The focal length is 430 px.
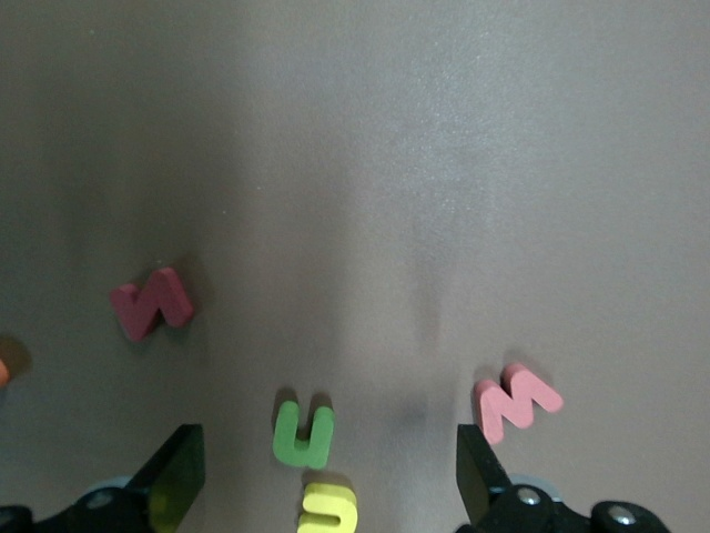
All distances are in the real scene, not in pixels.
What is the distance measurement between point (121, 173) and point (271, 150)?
0.189ft

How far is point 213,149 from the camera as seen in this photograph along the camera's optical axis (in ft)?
0.53

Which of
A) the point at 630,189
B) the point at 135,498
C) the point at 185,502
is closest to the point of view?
the point at 135,498

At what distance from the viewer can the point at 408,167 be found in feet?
0.54

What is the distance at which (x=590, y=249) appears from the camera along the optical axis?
17.0 cm

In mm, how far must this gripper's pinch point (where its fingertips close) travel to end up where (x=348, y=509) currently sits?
41

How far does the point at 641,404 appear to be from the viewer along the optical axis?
0.601 ft

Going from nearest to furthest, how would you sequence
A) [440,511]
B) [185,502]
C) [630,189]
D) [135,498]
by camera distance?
[135,498] → [185,502] → [630,189] → [440,511]

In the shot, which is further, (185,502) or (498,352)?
(498,352)

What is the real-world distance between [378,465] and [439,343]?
0.198 feet

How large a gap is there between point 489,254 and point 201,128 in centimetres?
12.0

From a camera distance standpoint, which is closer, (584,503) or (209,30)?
(209,30)

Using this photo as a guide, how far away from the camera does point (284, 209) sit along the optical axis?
16.5 centimetres

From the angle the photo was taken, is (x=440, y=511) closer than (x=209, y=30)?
No

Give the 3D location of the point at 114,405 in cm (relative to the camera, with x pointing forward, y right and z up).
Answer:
(17.8, -10.2, -5.6)

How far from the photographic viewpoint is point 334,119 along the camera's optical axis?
159 mm

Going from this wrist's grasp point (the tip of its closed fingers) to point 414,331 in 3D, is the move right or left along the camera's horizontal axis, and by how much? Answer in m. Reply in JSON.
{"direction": "right", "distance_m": 0.033}

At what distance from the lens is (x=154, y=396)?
6.99 inches

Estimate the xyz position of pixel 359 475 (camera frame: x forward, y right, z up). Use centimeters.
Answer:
(18.6, 0.1, -8.9)

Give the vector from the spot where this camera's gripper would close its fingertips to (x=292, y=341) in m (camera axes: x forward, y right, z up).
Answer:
(0.010, -0.016, 0.034)

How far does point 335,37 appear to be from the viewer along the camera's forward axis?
15.4 cm

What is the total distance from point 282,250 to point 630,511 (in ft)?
0.43

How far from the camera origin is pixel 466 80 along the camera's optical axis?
158 mm

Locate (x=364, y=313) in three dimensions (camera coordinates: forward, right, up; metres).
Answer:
(0.173, 0.002, -0.017)

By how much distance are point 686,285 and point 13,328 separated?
273 millimetres

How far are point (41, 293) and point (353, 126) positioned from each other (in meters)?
0.14

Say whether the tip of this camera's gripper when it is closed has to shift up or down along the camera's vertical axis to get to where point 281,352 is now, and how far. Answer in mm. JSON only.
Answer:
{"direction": "up", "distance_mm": 29}
